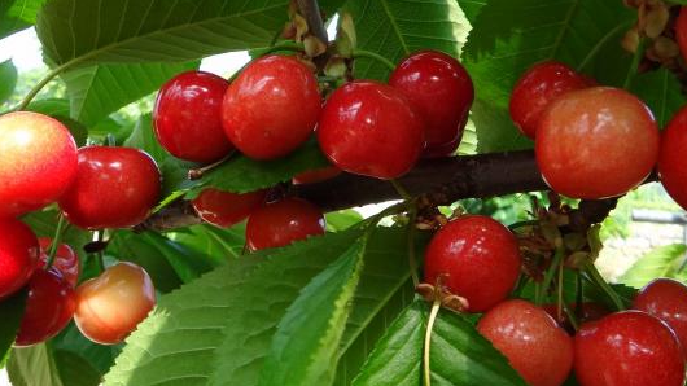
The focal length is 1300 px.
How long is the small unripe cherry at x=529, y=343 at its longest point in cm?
2
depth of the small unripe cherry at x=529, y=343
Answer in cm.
23
